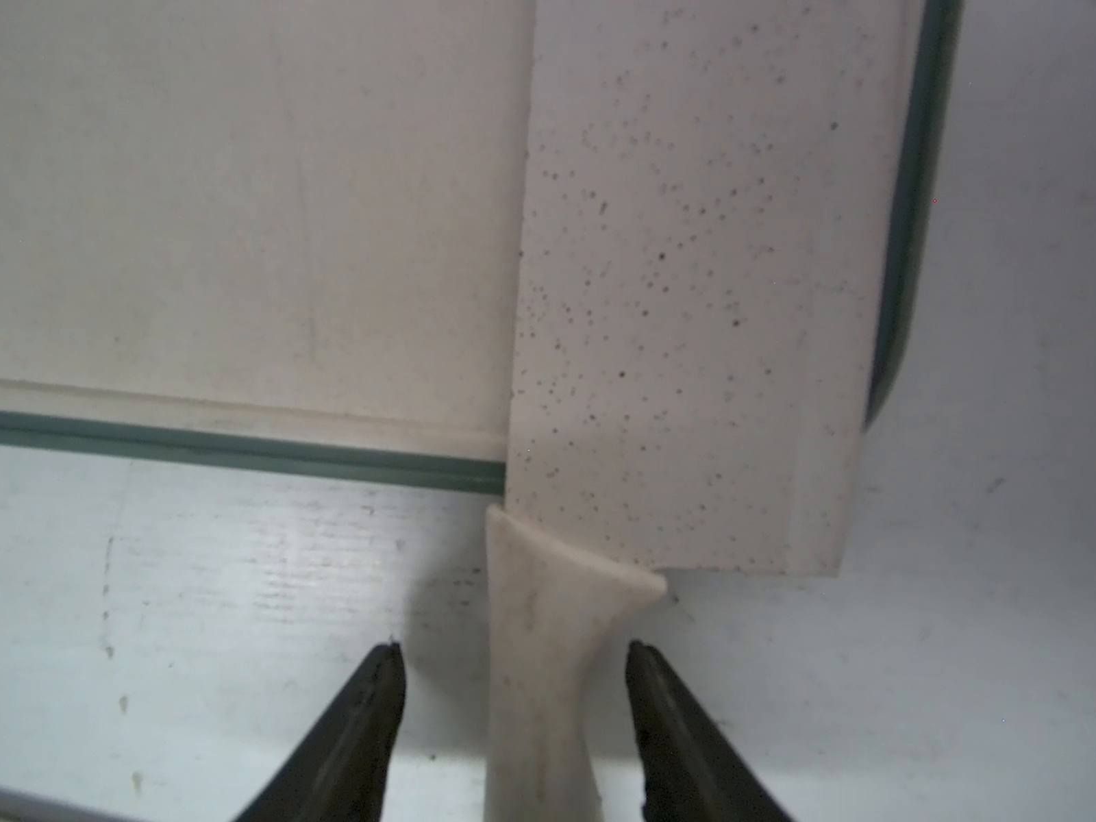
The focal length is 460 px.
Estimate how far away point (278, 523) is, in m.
0.10
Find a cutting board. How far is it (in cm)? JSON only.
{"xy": [201, 212], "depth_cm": 9.0}
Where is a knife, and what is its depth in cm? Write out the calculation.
Position in the image: (699, 285)
Opposite edges: (513, 392), (862, 426)
Span in pixels = √((862 − 513)² + (426 − 392)²) = 351 px
Real span ≈ 6.4 cm
Distance from the camera = focal length × real span / span in pixels = 460 × 6.4 / 351 = 8.4 cm
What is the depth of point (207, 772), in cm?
11.0
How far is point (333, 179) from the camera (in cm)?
9.0
